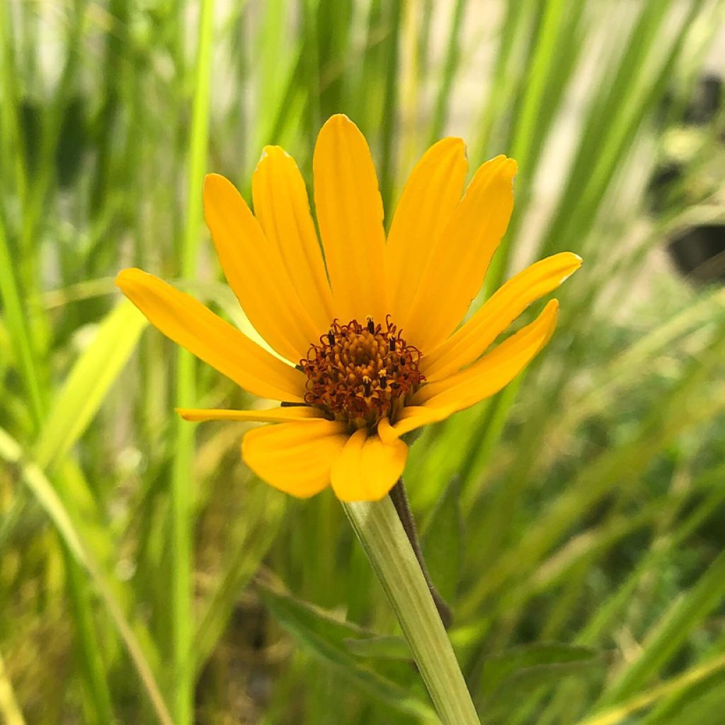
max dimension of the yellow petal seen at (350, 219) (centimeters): 3
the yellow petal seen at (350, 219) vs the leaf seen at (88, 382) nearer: yellow petal
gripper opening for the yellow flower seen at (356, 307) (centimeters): 5
